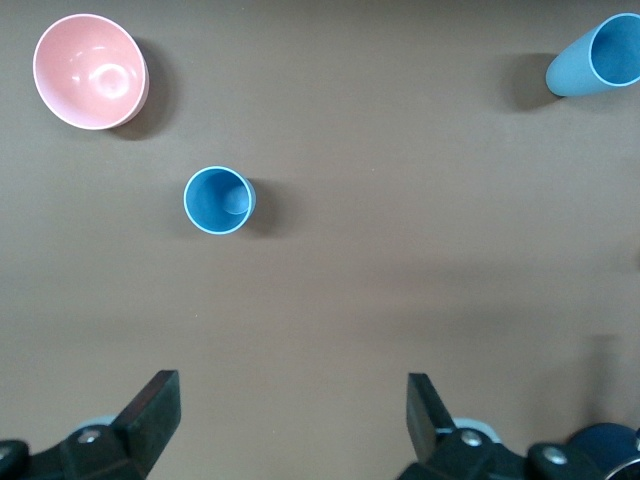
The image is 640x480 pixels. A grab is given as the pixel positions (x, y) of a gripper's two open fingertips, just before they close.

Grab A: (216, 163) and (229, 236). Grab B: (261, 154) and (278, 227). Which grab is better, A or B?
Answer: A

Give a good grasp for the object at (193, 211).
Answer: [[215, 163], [230, 236]]

